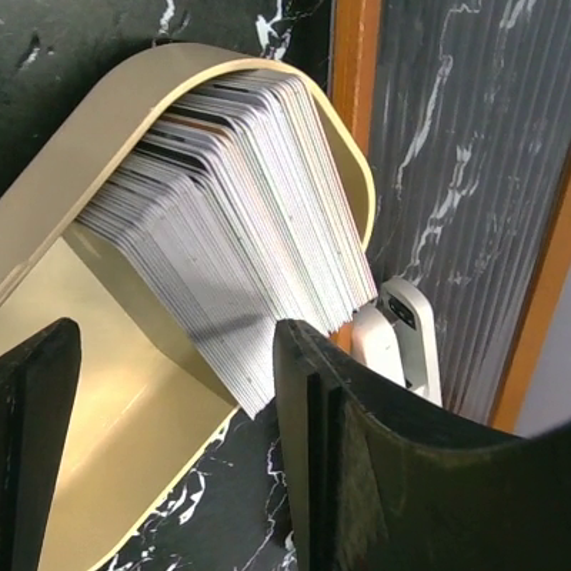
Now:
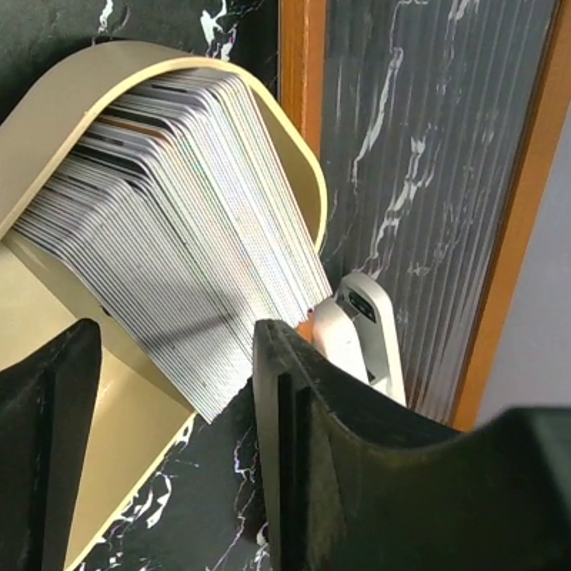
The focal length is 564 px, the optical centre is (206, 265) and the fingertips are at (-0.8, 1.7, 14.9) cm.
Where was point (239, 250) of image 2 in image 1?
[290, 248]
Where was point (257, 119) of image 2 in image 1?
[315, 119]
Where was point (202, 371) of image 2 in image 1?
[248, 366]
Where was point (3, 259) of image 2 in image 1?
[60, 249]
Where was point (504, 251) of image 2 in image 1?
[548, 264]
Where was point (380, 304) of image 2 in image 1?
[421, 311]
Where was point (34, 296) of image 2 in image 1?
[87, 286]
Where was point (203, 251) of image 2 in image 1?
[256, 247]
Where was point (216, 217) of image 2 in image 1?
[270, 215]
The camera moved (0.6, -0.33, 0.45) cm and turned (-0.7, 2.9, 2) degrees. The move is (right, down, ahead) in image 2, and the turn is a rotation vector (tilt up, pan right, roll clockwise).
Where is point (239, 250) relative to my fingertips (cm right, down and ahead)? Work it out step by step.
Same point in image 1: (290, 248)
Lens distortion: small
With the camera's turn undone = (290, 248) rotated by (0.7, -2.9, -2) degrees = (260, 239)
Shift in x = 260 - 239 = 21 px
Pixels from centre = 260 - 206 = 54 px
Depth = (focal length × move right - pixels from centre × move ahead) / shift = (564 × 0.6 - 54 × 0.45) / 21 = (338.4 - 24.3) / 21 = 314.1 / 21 = 15.0 cm
Right of the camera = (x - centre x) × depth / focal length = (239 - 206) × 15.0 / 564 = 0.9 cm
Down from the camera = (y - centre y) × depth / focal length = (250 - 265) × 15.0 / 564 = -0.4 cm
From the fingertips = (right, down, depth) - fingertips = (0.9, -0.4, 15.0) - (-0.8, 1.7, 14.9) = (1.7, -2.1, 0.1) cm
Is that point where the fingertips would close? no
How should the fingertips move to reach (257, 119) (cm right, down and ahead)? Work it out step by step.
Same point in image 1: (315, 119)
Lens distortion: small
With the camera's turn undone = (315, 119) rotated by (0.7, -2.9, -2) degrees = (281, 110)
Shift in x = 281 - 257 = 24 px
Pixels from centre = 281 - 206 = 75 px
Depth = (focal length × move right - pixels from centre × move ahead) / shift = (564 × 0.6 - 75 × 0.45) / 24 = (338.4 - 33.75) / 24 = 304.65 / 24 = 12.7 cm
Right of the camera = (x - centre x) × depth / focal length = (257 - 206) × 12.7 / 564 = 1.1 cm
Down from the camera = (y - centre y) × depth / focal length = (119 - 265) × 12.7 / 564 = -3.3 cm
From the fingertips = (right, down, depth) - fingertips = (1.1, -3.3, 12.7) - (-0.8, 1.7, 14.9) = (1.9, -5.0, -2.2) cm
Is that point where the fingertips would close? no
